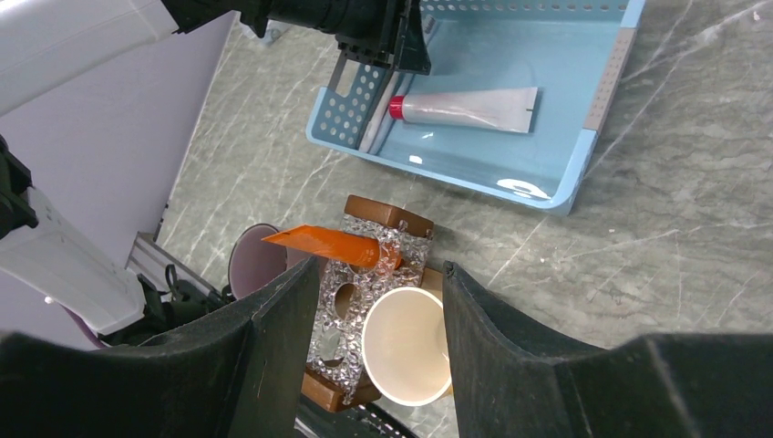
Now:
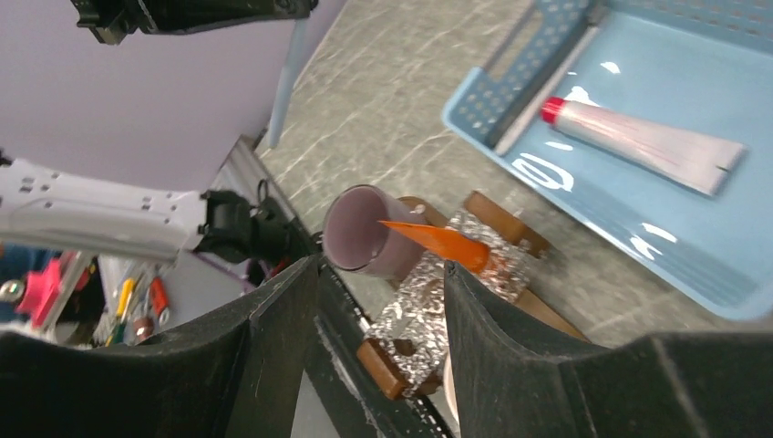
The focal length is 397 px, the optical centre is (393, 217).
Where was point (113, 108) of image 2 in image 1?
out of view
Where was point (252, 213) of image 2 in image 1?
[165, 299]
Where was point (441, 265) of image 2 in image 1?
[344, 270]
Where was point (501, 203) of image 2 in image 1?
[387, 205]
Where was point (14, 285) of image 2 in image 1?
out of view
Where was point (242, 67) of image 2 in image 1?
[121, 165]
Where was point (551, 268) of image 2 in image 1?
[443, 244]
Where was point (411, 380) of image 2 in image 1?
[347, 386]
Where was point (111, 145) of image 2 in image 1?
out of view
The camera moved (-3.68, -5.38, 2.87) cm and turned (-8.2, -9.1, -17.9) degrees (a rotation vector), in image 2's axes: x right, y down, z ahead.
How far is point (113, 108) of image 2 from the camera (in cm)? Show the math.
Match in image 1: out of view, so can't triangulate
Estimated depth ≈ 65.6 cm
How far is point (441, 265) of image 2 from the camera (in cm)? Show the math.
Match in image 1: (344, 270)
Lens distortion: small
Without the rotation = (344, 270) rotated by (8.2, 9.1, 17.9) degrees = (402, 206)
Parallax in y = 206 - 265 = -59 px
Pixels from centre = 206 - 217 = -11 px
Depth = (focal length * move down - pixels from centre * move ahead) / parallax = (397 * (-5.38) - (-11) * 2.87) / (-59) = (-2135.86 - (-31.57)) / (-59) = -2104.29 / (-59) = 35.7 cm
